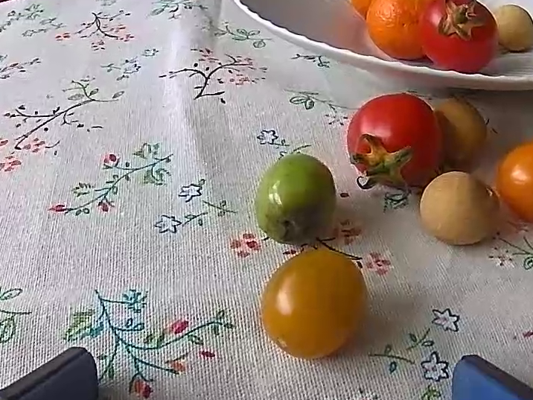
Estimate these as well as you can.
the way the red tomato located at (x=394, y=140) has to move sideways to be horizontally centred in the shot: left.
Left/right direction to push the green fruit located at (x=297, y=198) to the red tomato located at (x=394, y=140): right.
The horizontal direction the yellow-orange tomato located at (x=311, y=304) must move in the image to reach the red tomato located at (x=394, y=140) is right.
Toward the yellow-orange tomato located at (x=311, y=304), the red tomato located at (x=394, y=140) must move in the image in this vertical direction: down.
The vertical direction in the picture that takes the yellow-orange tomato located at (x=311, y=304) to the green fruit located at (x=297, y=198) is up.
